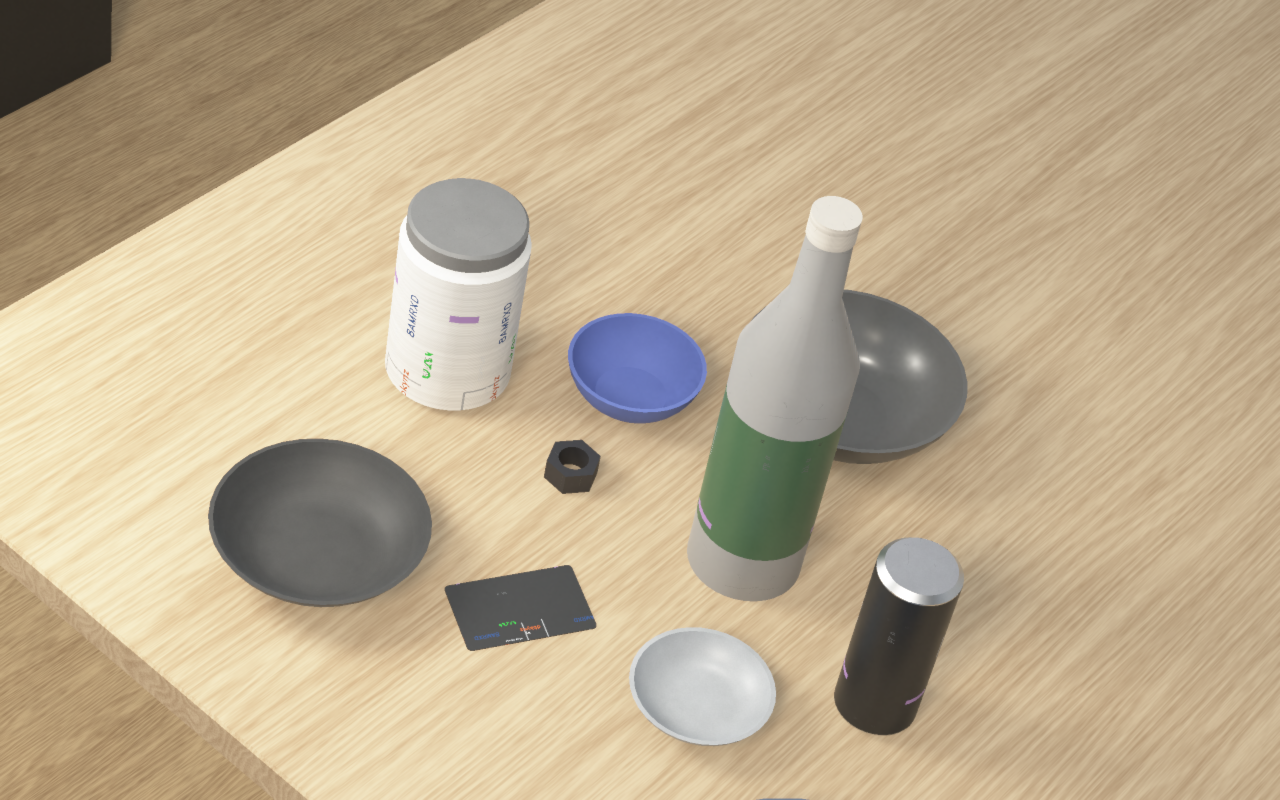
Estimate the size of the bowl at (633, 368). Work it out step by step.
True size ≈ 9.3 cm
Edges: (570, 368), (706, 368)
Apparent size = 706 - 570 = 136 px
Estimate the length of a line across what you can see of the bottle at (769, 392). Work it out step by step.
True size ≈ 7.4 cm
Edges: (728, 380), (845, 414)
Apparent size = sqrt((845 - 728)^2 + (414 - 380)^2) = 122 px
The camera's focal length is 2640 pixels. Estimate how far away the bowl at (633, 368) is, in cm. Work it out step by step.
Depth = focal length * true size / apparent size = 2640 * 9.3 / 136 = 180.5 cm
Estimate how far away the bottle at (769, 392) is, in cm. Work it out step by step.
Depth = focal length * true size / apparent size = 2640 * 7.4 / 122 = 160.1 cm
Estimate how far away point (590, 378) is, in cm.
181.1
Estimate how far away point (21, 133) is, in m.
3.229
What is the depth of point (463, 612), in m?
1.656
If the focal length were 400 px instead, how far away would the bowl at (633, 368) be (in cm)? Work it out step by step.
Depth = focal length * true size / apparent size = 400 * 9.3 / 136 = 27.4 cm
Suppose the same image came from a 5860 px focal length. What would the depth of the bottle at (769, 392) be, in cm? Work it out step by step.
Depth = focal length * true size / apparent size = 5860 * 7.4 / 122 = 355.4 cm
